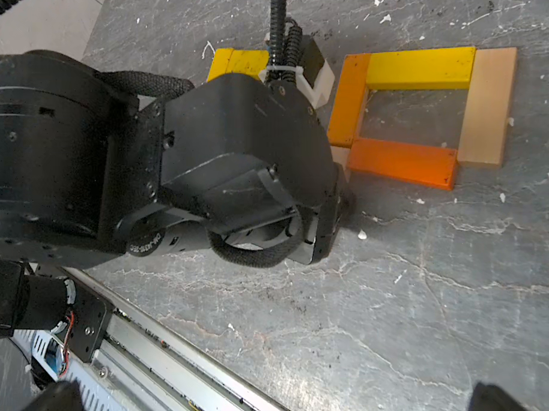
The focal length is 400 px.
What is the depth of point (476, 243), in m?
0.300
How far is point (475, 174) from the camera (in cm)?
31.4
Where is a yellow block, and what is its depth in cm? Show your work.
Location: (431, 67)
Edges: (367, 73), (472, 67)
Span in the image = √((472 - 367)² + (73 - 67)²) = 105 px
Physical span ≈ 8.9 cm
Depth = focal length · physical span / span in the image = 400 · 8.9 / 105 = 33.9 cm
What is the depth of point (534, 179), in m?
0.291
